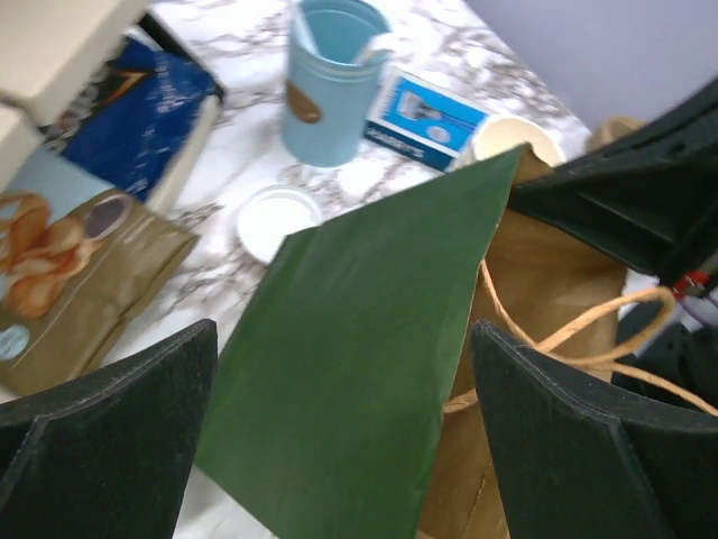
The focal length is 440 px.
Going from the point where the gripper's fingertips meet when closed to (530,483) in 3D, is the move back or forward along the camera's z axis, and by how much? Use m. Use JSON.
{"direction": "back", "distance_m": 0.051}

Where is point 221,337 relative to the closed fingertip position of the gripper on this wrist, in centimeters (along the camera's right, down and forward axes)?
(-13.4, 4.4, 29.0)

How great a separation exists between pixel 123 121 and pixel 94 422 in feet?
1.423

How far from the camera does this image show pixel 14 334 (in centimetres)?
36.1

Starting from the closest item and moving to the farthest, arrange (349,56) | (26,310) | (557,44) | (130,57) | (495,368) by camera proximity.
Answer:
(495,368) → (26,310) → (130,57) → (349,56) → (557,44)

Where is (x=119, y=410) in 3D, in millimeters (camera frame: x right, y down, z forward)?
(-49, 27, 88)

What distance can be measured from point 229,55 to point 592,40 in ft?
1.766

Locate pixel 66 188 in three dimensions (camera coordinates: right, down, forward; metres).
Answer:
(-0.266, -0.078, 0.392)

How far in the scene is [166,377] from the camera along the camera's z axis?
4.30 inches

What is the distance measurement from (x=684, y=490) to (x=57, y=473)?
0.092 m

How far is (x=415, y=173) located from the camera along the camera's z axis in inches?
22.72

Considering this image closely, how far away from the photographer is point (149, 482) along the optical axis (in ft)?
0.331

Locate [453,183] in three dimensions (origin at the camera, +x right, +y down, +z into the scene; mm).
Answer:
(49, -49, 236)

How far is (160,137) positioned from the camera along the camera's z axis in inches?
17.20

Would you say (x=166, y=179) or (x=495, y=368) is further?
(x=166, y=179)

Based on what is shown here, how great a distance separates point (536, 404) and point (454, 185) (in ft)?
0.526

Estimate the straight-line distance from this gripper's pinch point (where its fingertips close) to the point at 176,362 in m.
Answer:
0.055

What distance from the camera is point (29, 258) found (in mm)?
375

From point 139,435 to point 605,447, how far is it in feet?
0.302

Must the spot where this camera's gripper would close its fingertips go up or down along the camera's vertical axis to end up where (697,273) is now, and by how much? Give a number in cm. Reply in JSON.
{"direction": "up", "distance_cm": 1.9}

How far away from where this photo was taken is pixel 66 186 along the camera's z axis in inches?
15.45

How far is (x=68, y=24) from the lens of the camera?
0.871ft

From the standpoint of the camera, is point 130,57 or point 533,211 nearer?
point 533,211

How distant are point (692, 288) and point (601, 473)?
0.173 meters

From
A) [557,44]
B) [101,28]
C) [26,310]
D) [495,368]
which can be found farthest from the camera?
[557,44]

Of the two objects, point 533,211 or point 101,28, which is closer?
point 533,211

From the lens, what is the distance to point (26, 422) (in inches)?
2.58
